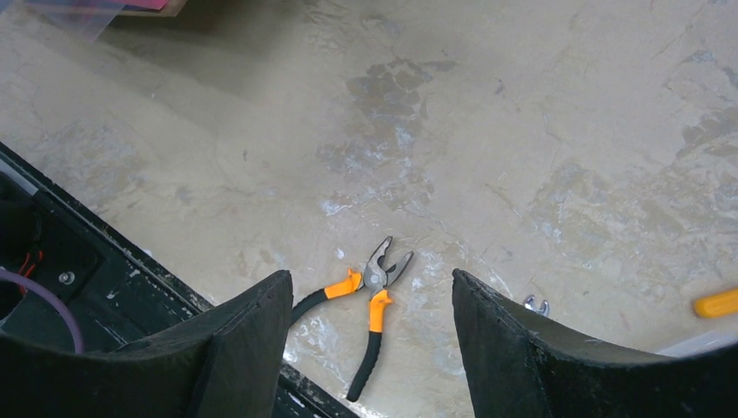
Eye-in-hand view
Operator: What distance is the spot at (x=117, y=29) from the camera at, in centimeters? Digits only.
Robot: 46.8
Operator: Judge whether the spot at (x=318, y=77) lies more than 100 centimeters away from the camera. (Y/N)
Robot: N.
Operator: Which of the two, the spot at (x=229, y=220) or the spot at (x=79, y=77), is further from the camera?
Robot: spot at (x=79, y=77)
Operator: How much farther from the viewer is the spot at (x=43, y=149) than the spot at (x=701, y=345), in centimeters? Digits only.
Robot: 13.9
